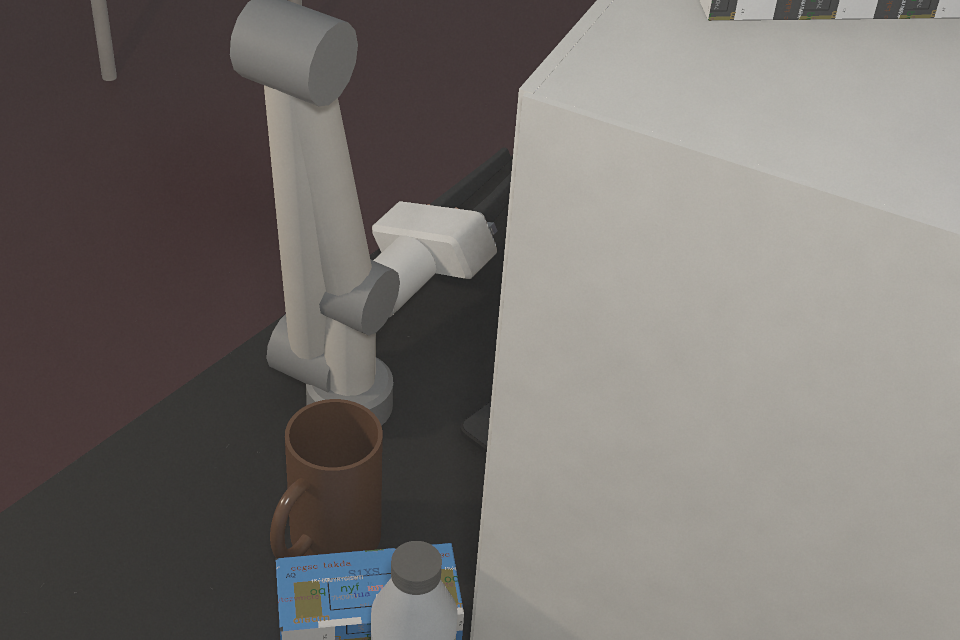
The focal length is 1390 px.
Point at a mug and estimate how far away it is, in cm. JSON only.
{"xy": [330, 493], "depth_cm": 96.4}
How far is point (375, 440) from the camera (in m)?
0.996
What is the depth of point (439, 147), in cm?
261.1
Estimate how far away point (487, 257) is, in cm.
117.9
